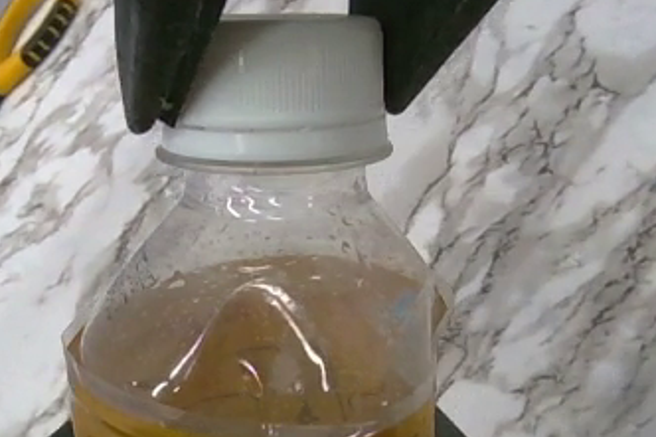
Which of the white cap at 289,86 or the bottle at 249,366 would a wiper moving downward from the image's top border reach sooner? the white cap
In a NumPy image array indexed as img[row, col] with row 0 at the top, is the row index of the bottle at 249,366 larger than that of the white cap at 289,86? yes
